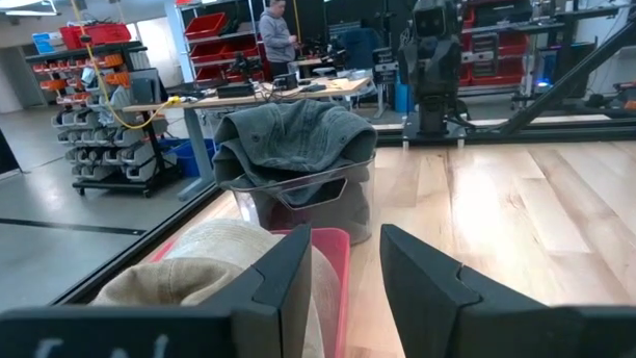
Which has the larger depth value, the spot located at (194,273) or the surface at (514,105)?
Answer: the surface at (514,105)
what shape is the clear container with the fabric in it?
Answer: a boxy, open-topped bin
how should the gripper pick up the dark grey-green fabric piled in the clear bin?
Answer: pinch a raised fold of the fabric and lift slowly so the bin doesn't come along with it.
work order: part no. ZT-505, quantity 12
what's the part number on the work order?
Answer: ZT-505
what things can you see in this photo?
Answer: there's a clear bin of dark fabric, a red bin with tan fabric, black gripper fingers, a wood-look surface, a black robot arm, shelves of bins, desks and a person standing in the back.
